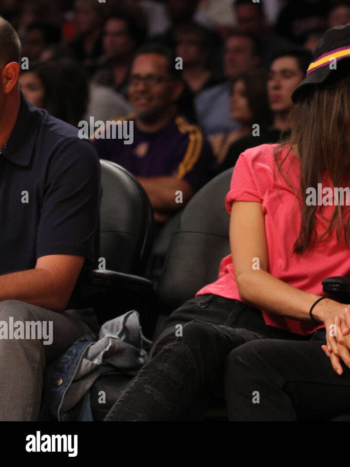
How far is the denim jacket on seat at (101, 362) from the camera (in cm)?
418.7
